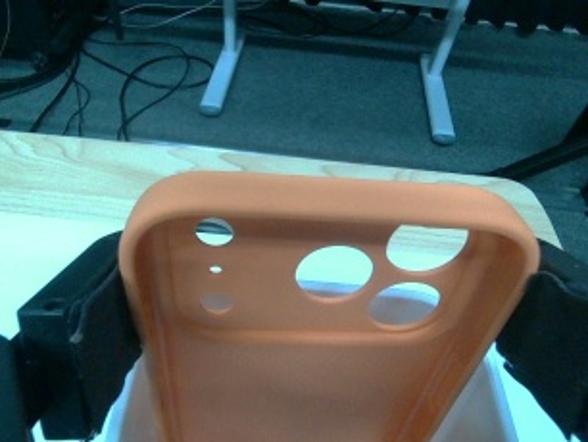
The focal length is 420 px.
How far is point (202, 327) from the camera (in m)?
0.090
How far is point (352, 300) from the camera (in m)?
0.087
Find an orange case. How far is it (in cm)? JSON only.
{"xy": [291, 381], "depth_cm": 9.9}
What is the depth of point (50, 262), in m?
0.236
